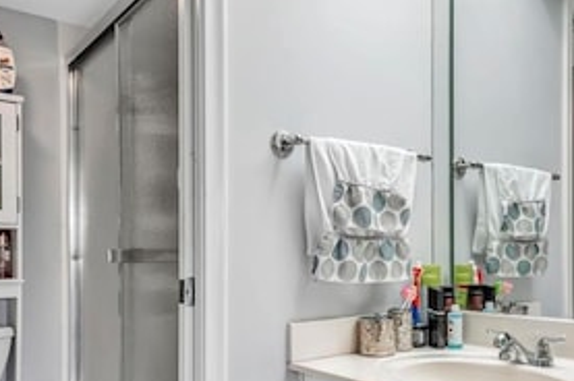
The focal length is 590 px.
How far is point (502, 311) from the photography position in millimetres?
1704

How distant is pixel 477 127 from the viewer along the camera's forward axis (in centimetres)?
185

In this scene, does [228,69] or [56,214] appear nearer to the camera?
[228,69]

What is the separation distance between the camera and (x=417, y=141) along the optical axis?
1.83 m

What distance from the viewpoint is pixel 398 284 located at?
1.76 metres

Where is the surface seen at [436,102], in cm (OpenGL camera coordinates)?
(48, 27, -189)

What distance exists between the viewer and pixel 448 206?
188 cm

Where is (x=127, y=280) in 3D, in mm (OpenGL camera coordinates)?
(-598, -353, -2264)

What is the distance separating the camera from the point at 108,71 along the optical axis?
2.52m

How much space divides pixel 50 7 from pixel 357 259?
74.0 inches

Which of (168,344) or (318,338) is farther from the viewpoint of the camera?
(168,344)

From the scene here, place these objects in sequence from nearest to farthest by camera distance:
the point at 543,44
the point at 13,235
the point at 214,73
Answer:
1. the point at 214,73
2. the point at 543,44
3. the point at 13,235

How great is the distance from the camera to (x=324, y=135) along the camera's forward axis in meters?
1.62

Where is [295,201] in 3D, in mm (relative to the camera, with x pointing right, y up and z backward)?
(27, -36, -1554)

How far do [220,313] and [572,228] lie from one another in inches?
39.8

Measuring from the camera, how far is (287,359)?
4.87ft

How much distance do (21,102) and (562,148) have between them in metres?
2.05

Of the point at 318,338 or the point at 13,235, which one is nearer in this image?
the point at 318,338

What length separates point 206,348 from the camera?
136 centimetres

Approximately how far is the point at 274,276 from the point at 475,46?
101 centimetres

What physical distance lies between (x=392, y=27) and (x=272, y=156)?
0.61 meters

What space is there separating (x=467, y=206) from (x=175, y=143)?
96cm

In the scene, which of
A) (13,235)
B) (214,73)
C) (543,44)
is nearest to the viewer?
(214,73)
